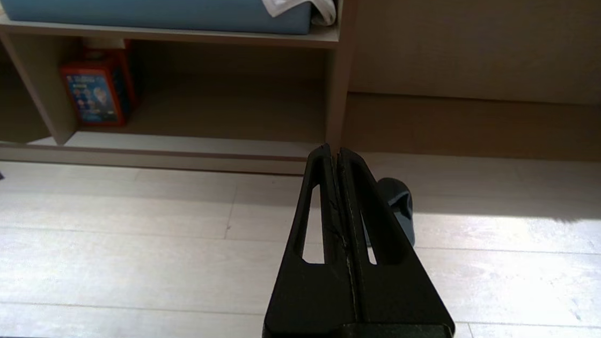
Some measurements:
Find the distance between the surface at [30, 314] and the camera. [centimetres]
73.5 cm
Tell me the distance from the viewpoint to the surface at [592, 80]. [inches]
54.0 in
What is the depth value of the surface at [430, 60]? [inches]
53.5 in
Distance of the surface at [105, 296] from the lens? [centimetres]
77.0 cm
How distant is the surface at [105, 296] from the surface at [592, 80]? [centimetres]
184.8 cm
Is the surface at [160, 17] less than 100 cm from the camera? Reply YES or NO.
YES
